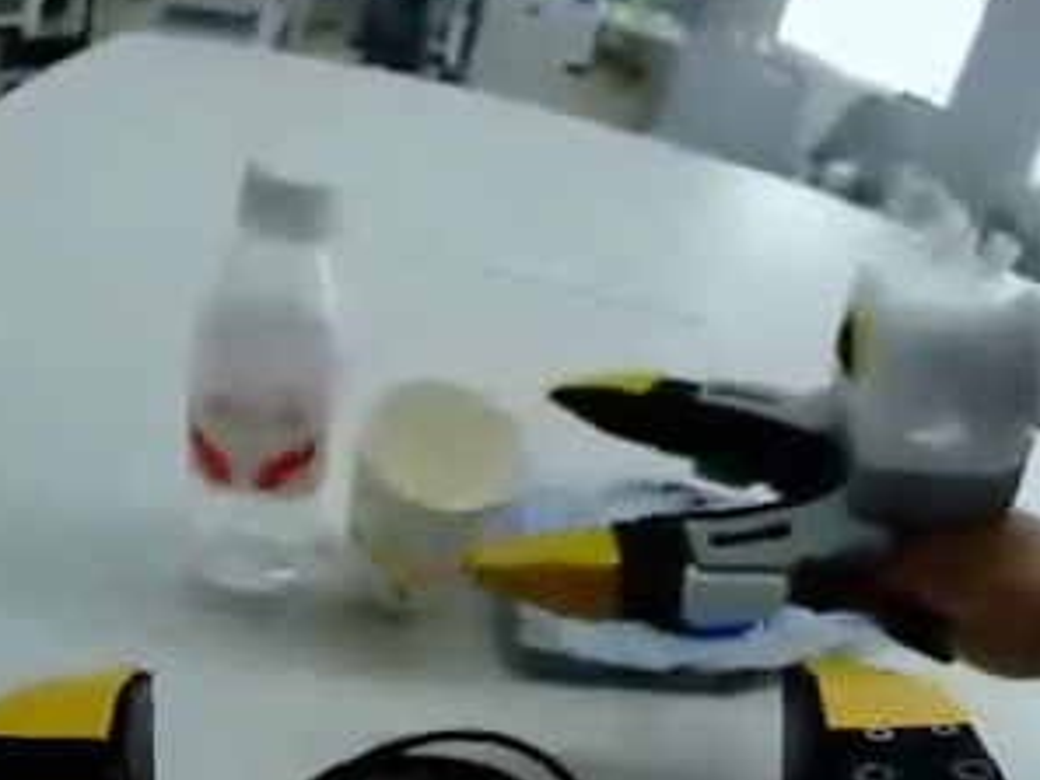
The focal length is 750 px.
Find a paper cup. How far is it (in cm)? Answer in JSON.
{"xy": [435, 452], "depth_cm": 27.7}
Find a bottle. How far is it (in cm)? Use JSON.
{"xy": [267, 337], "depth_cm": 22.8}
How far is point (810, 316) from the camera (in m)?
0.689
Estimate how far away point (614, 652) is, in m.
0.296
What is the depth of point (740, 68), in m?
1.929
